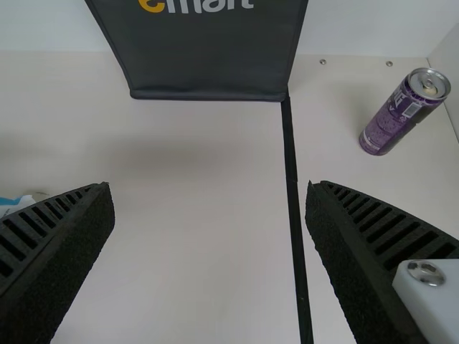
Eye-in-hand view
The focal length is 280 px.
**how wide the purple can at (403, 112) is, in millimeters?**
53mm

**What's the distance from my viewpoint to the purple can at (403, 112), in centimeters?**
39cm

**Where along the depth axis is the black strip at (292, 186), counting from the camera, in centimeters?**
47cm

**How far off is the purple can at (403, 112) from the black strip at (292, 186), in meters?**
0.19m

